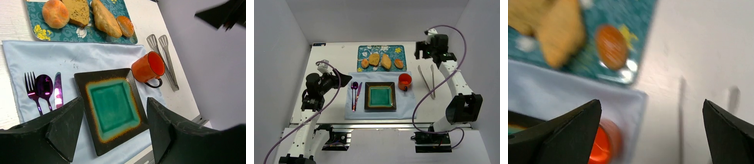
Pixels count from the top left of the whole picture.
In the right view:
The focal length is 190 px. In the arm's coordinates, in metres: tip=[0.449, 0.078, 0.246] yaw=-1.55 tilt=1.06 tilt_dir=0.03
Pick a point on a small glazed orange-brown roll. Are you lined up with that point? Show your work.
Small glazed orange-brown roll: pixel (611, 46)
Spot straight below the gripper: (657, 111)
Gap right in the image ≈ -0.082 m
Gap up in the image ≈ 0.113 m
Image right, in the arm's axes = (cos(yaw), sin(yaw)) = (cos(-1.55), sin(-1.55)) = (0.021, -1.000)
Image up, in the arm's axes = (-sin(yaw), cos(yaw)) = (1.000, 0.021)
Move = gap right × image right + gap up × image up = -0.082 × (0.021, -1.000) + 0.113 × (1.000, 0.021) = (0.111, 0.084) m
Goal = tip + move = (0.449, 0.078) + (0.111, 0.084) = (0.560, 0.162) m
Distance to move = √(0.111² + 0.084²) = 0.139 m
Lined up (within 0.02 m)? 0.139 ≥ 0.02, so no
